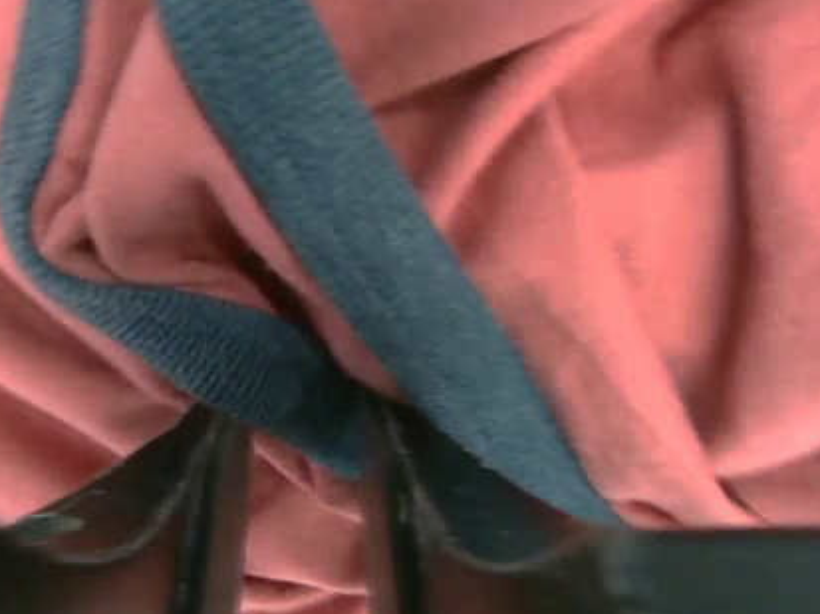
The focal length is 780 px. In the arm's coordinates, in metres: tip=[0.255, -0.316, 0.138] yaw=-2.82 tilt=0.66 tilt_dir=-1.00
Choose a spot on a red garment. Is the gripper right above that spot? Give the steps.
Red garment: at (652, 108)
Where the gripper would land: (304, 375)
Gap right in the image ≈ 0.057 m
Gap up in the image ≈ 0.051 m
Image right, in the arm's axes = (cos(yaw), sin(yaw)) = (cos(-2.82), sin(-2.82)) = (-0.949, -0.316)
Image up, in the arm's axes = (-sin(yaw), cos(yaw)) = (0.316, -0.949)
Move = gap right × image right + gap up × image up = 0.057 × (-0.949, -0.316) + 0.051 × (0.316, -0.949) = (-0.038, -0.066) m
New position = tip + move = (0.255, -0.316) + (-0.038, -0.066) = (0.217, -0.382) m
Length of the move = √((-0.038)² + (-0.066)²) = 0.076 m
Lined up (within 0.02 m)? 0.076 ≥ 0.02, so no
